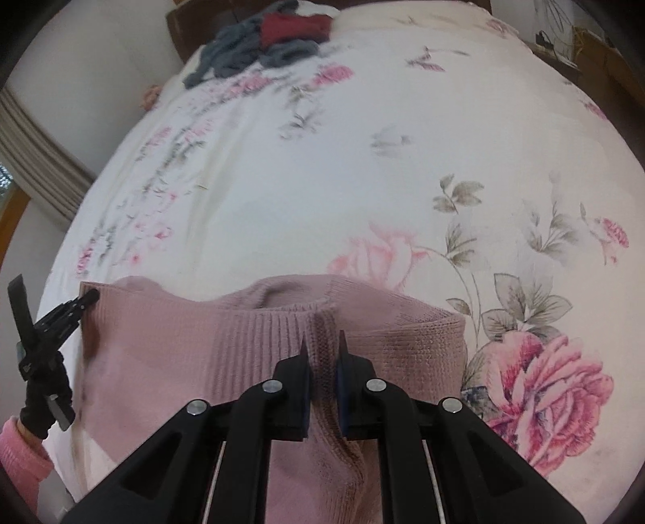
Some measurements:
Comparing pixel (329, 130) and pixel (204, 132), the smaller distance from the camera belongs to pixel (329, 130).
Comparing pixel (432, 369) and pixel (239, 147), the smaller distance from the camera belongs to pixel (432, 369).
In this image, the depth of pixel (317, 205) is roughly 23.8 cm.
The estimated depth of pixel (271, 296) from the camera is 21.1 cm.
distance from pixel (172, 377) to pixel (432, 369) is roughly 23.0 cm
